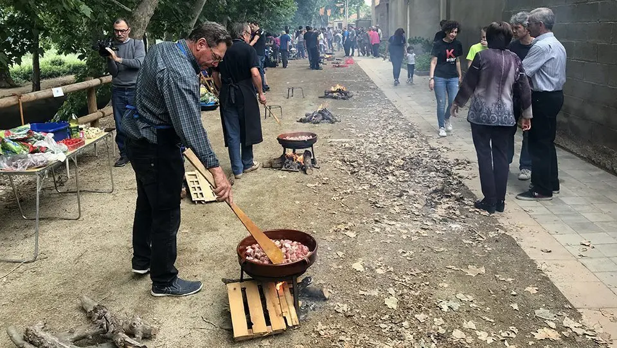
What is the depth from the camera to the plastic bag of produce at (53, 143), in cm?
519.9
